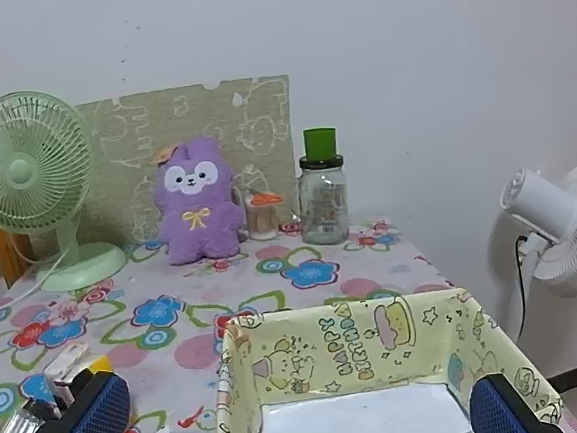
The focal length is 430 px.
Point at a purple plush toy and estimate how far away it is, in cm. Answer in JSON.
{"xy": [199, 224], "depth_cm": 66.7}
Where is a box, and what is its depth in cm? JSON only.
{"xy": [422, 337], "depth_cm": 33.8}
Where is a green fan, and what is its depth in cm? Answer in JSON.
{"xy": [25, 149], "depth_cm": 49.7}
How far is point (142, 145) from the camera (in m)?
0.74
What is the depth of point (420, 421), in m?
0.32
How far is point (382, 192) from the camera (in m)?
0.84
